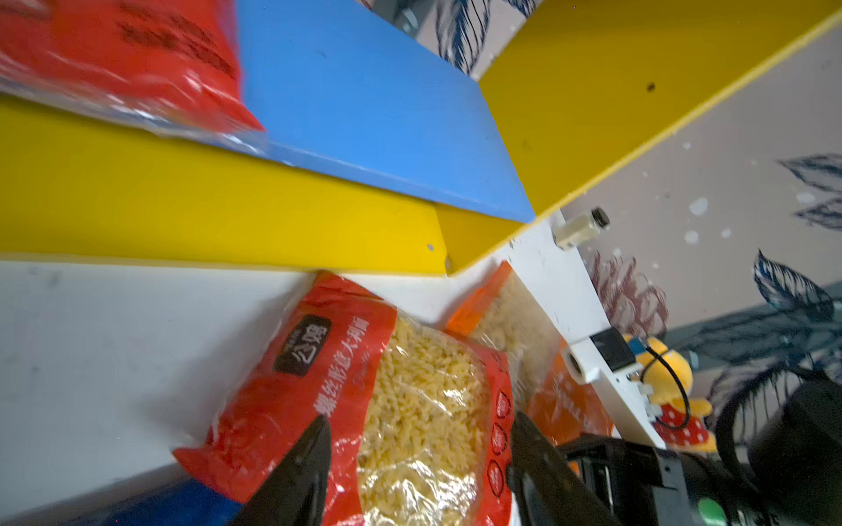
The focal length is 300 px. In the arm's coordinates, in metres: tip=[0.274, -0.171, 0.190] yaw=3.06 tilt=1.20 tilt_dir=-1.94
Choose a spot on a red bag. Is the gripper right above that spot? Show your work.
Red bag: at (141, 61)
Spot straight below the gripper: (272, 459)
Gap right in the picture ≈ -0.109 m
Gap up in the picture ≈ 0.084 m
Picture right, in the arm's axes = (cos(yaw), sin(yaw)) = (cos(3.06), sin(3.06)) = (-0.997, 0.082)
Picture up, in the arm's axes = (-sin(yaw), cos(yaw)) = (-0.082, -0.997)
Move = gap right × picture right + gap up × picture up = -0.109 × (-0.997, 0.082) + 0.084 × (-0.082, -0.997) = (0.102, -0.093) m
Target = tip + move = (0.274, -0.171) + (0.102, -0.093) = (0.376, -0.264) m
Distance to move = √(0.102² + (-0.093)²) = 0.138 m
Lined up (within 0.02 m)? 0.138 ≥ 0.02, so no
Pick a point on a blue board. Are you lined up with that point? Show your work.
Blue board: at (369, 114)
Spot straight below the gripper: (272, 459)
Gap right in the picture ≈ -0.024 m (as if seen from straight overhead; perspective puts the point's pixel right of the landing spot)
Gap up in the picture ≈ 0.188 m
Picture right, in the arm's axes = (cos(yaw), sin(yaw)) = (cos(3.06), sin(3.06)) = (-0.997, 0.082)
Picture up, in the arm's axes = (-sin(yaw), cos(yaw)) = (-0.082, -0.997)
Move = gap right × picture right + gap up × picture up = -0.024 × (-0.997, 0.082) + 0.188 × (-0.082, -0.997) = (0.009, -0.189) m
Target = tip + move = (0.274, -0.171) + (0.009, -0.189) = (0.283, -0.360) m
Distance to move = √(0.009² + (-0.189)²) = 0.189 m
Lined up (within 0.02 m)? 0.189 ≥ 0.02, so no
